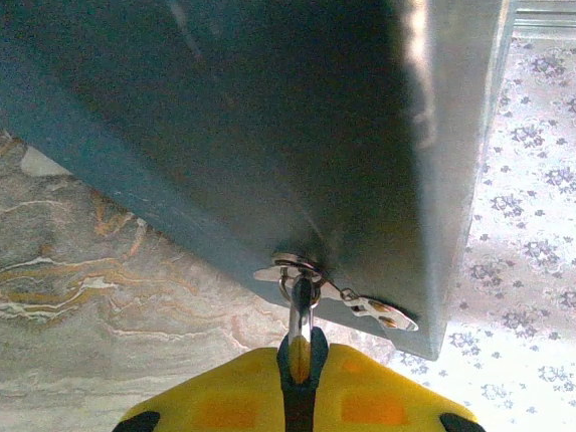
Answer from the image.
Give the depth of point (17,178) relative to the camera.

8.4 centimeters.

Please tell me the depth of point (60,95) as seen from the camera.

6.4 centimeters.

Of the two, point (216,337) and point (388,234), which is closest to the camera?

Point (388,234).

